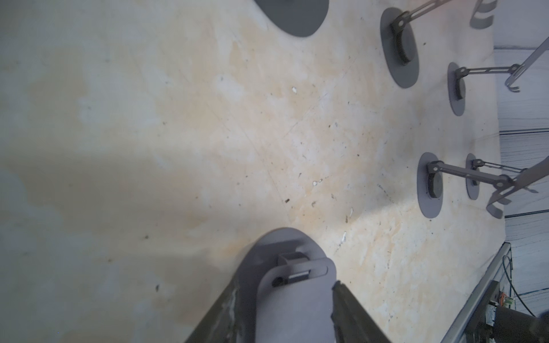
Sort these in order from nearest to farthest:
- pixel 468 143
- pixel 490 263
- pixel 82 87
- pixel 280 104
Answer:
pixel 82 87 < pixel 280 104 < pixel 468 143 < pixel 490 263

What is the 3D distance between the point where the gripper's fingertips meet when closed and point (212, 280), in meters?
0.039

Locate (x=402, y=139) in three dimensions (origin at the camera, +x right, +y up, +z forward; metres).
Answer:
(0.140, 0.046, 0.222)

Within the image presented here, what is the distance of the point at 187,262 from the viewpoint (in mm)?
98

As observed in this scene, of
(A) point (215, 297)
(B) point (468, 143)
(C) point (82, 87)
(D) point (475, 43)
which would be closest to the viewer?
(C) point (82, 87)

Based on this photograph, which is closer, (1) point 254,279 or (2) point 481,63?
(1) point 254,279

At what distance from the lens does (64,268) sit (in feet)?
0.245

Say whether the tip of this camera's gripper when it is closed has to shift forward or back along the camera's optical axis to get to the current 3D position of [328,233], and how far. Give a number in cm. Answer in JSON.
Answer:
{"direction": "forward", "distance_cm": 5.9}

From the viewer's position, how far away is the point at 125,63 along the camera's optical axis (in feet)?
0.283

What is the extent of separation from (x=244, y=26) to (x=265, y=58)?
0.020 m

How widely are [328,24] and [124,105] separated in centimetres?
16.0

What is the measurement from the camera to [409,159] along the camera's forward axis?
23.2cm

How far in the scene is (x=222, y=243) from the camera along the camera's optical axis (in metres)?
0.108

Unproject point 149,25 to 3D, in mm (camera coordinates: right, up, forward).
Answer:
(-63, 70, 91)

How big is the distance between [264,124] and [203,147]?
0.042 m

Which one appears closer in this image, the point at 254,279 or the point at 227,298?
the point at 227,298

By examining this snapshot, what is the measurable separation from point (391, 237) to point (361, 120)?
0.119 meters

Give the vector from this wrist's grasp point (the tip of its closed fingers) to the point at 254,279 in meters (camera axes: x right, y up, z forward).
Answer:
(-0.016, -0.004, 0.021)

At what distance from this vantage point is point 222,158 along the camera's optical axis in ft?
0.355

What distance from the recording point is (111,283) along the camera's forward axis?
0.268 feet

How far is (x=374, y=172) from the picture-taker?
19.0 cm

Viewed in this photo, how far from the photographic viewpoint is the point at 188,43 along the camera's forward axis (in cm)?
10.0

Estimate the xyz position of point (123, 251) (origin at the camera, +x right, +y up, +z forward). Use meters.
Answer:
(-0.069, -0.028, 0.084)

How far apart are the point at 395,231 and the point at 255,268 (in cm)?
16.7

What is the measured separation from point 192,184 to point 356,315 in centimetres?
9.1

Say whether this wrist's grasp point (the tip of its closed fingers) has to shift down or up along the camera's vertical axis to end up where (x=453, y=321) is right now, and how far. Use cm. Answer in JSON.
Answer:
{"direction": "down", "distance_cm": 15.5}

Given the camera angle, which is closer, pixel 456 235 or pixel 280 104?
pixel 280 104
